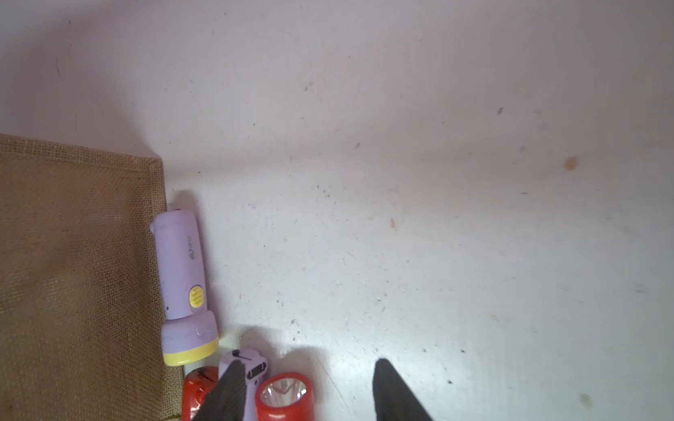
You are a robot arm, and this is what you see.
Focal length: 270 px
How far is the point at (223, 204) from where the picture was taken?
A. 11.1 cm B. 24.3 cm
B
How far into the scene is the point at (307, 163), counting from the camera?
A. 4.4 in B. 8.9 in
B
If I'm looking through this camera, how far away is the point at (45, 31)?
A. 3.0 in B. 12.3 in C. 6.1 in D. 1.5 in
B
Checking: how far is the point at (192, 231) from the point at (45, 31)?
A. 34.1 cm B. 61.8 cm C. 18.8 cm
A
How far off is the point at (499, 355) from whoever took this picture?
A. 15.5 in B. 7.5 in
B
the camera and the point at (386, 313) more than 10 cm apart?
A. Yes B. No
A
